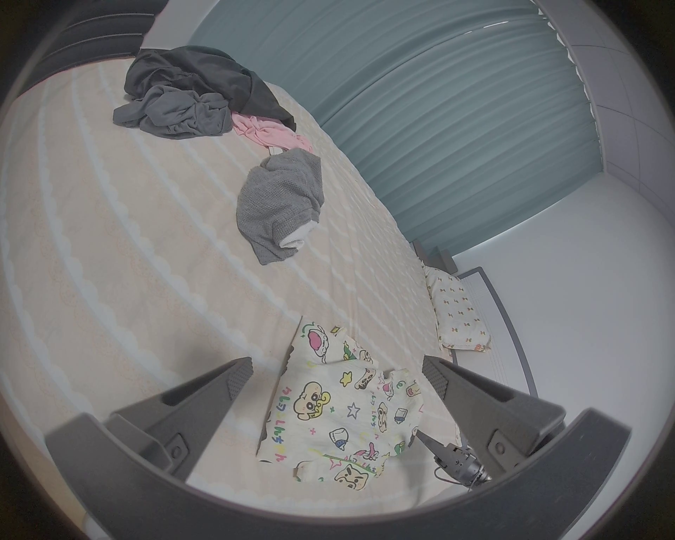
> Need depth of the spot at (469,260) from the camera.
Somewhere near 150.0 cm.
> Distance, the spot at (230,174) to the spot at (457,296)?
It comes to 143.5 cm.
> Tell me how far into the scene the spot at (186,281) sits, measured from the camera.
Depth: 16.4 cm.
